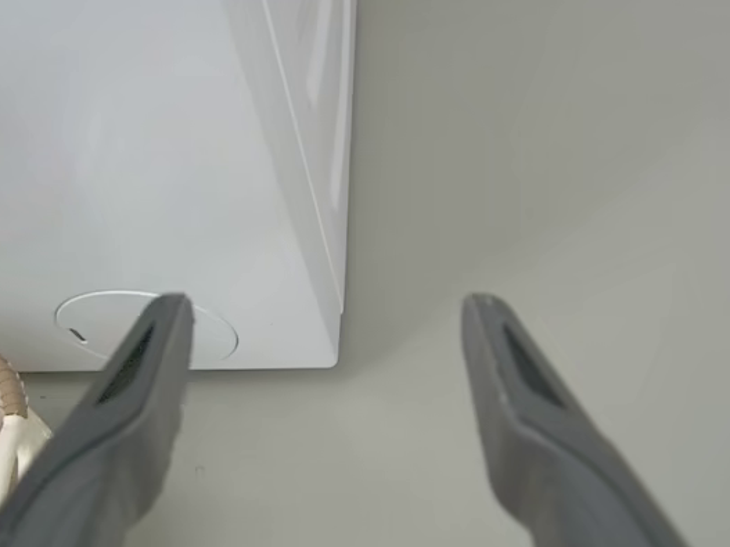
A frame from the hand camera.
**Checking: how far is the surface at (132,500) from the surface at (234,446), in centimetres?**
40.9 centimetres

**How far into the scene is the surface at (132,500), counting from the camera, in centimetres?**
8.1 centimetres

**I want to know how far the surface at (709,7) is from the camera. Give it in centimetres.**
66.6 centimetres

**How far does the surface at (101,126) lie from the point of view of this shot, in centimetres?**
27.0 centimetres

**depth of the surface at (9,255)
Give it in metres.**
0.350 metres

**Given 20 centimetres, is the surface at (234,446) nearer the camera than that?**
nope

